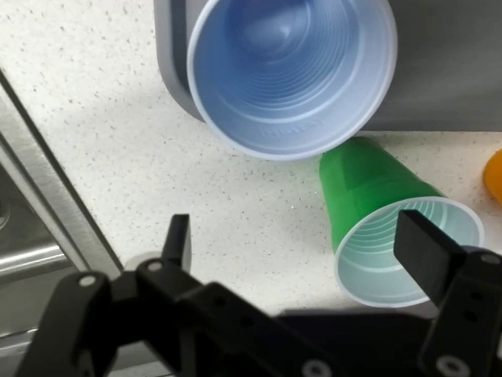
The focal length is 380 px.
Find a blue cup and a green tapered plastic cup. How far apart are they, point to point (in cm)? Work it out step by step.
Blue cup: at (293, 58), depth ≈ 27.1 cm
Green tapered plastic cup: at (372, 189), depth ≈ 24.4 cm
Difference in the image plane ≈ 10.3 cm
Depth difference = 27.1 - 24.4 = 2.7 cm
Total distance = √(difference in the image plane² + depth difference²) = √(10.3² + 2.7²) = 10.6 cm
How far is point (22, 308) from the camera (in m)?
0.493
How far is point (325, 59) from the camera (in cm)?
23.2
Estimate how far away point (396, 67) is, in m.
0.290
